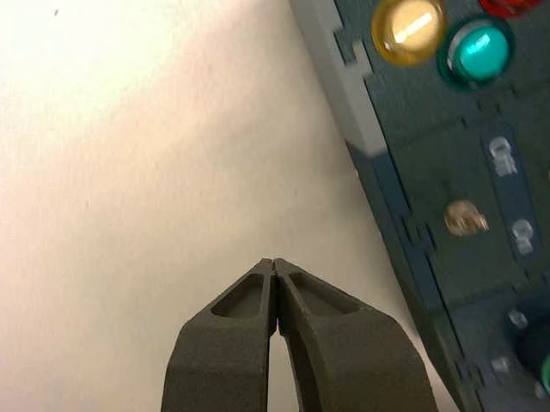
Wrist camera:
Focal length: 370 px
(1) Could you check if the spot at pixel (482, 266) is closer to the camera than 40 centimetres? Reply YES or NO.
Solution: YES
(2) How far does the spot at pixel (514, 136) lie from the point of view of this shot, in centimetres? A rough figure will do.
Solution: 19 centimetres
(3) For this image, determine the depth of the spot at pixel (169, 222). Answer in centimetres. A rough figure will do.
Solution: 30 centimetres
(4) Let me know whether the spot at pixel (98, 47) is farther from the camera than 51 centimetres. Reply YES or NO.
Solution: NO
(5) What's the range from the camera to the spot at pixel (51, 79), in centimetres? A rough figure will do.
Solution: 26 centimetres
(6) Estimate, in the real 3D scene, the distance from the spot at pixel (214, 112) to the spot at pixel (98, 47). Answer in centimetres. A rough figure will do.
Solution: 9 centimetres
